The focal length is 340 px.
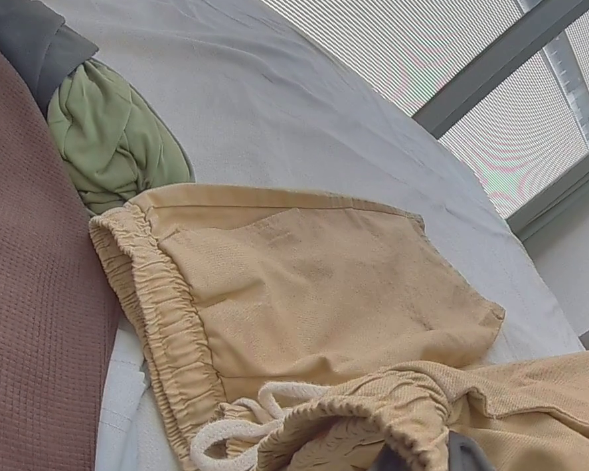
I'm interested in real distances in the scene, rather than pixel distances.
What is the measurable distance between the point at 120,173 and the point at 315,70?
0.691m

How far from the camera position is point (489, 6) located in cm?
110.0

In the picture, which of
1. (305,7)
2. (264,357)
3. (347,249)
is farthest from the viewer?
(305,7)

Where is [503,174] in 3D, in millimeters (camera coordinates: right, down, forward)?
(1140, -369, 1668)

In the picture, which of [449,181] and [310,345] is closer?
[310,345]

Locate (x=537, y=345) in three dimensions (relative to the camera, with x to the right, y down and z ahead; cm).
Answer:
(45.2, 21.5, 52.2)

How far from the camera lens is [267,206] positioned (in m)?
0.313

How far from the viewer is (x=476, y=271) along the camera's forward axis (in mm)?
589

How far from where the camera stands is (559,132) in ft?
4.863

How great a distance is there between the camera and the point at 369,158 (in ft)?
2.004

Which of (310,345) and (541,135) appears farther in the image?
(541,135)

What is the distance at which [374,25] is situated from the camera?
1.147m

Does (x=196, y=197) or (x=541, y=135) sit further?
(x=541, y=135)

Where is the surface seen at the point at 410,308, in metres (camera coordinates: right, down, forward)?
(0.114, 0.075, 0.332)

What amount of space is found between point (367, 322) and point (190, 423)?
163 millimetres

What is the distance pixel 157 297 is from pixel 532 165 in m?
2.077

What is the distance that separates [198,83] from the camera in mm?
396

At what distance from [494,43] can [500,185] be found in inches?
33.02

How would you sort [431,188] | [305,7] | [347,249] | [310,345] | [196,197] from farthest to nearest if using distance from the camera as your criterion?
[305,7] > [431,188] > [347,249] > [196,197] > [310,345]

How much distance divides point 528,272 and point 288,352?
3.506 feet

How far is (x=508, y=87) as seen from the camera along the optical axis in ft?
4.217

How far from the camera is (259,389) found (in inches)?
7.22

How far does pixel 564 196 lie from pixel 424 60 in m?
1.286
